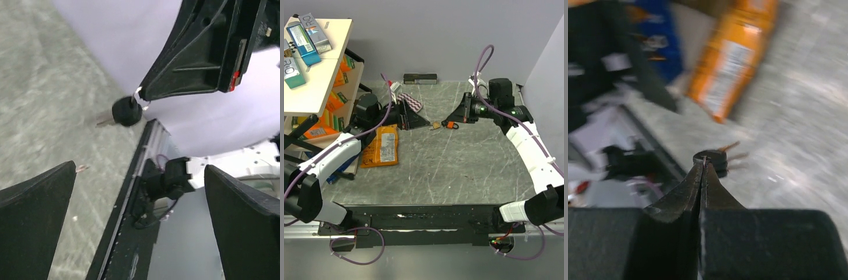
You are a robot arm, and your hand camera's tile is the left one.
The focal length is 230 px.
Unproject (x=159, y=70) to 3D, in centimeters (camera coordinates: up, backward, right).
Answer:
(5.9, -19.2, 1.7)

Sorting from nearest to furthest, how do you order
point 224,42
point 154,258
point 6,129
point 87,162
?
point 224,42
point 6,129
point 87,162
point 154,258

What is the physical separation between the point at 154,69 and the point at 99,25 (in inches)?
21.95

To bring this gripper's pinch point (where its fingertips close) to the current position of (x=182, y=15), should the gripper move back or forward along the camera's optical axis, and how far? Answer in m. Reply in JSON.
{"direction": "forward", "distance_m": 0.049}

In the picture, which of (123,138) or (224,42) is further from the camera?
(123,138)

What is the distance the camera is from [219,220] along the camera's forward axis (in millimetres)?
114

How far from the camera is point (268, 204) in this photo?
0.082 meters

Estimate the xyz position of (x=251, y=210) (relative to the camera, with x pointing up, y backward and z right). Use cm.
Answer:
(-2.5, -7.9, 4.0)

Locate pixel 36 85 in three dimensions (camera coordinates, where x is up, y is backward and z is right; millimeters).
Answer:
(115, -482, -214)

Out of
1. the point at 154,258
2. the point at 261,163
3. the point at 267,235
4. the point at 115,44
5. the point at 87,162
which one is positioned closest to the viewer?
the point at 267,235

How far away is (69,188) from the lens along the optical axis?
0.464ft

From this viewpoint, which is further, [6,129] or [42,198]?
[6,129]

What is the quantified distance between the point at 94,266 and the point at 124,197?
16.9 cm

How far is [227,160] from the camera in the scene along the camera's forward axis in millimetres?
494

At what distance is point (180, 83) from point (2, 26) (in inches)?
17.53

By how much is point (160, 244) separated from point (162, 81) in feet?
1.690

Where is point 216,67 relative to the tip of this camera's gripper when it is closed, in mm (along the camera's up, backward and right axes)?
(86, -60, 72)

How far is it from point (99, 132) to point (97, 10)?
1.149 feet

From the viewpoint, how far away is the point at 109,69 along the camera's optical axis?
2.329 feet

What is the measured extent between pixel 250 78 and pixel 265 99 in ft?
0.293

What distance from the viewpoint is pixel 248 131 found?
782mm

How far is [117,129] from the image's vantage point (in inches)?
25.23

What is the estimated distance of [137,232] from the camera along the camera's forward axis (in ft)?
1.781

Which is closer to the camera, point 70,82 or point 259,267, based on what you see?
point 259,267

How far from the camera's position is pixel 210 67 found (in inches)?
8.18

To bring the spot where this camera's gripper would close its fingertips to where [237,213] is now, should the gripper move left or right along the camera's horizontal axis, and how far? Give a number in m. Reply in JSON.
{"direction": "right", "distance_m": 0.040}

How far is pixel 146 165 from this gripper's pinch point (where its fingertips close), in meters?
0.522
